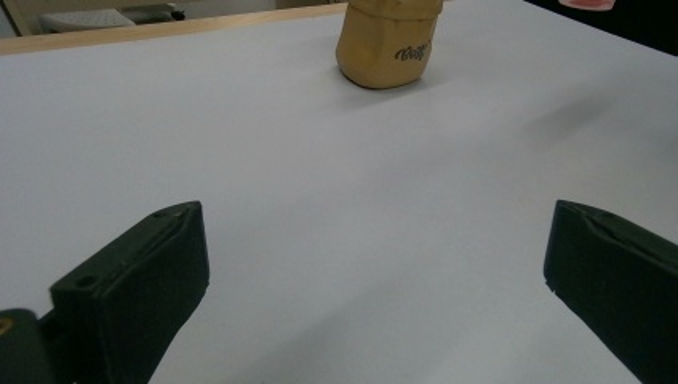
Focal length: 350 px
The z-distance from the camera to the point at (x=90, y=120) is 23.5 cm.
Between the point at (x=475, y=308) and the point at (x=643, y=143), the one lying at greater depth is the point at (x=643, y=143).
Relative to the camera, the point at (x=275, y=162) sits at a depth of 22.4 cm.
From the viewpoint of this photo, the point at (x=74, y=188) is 19.1 cm away.
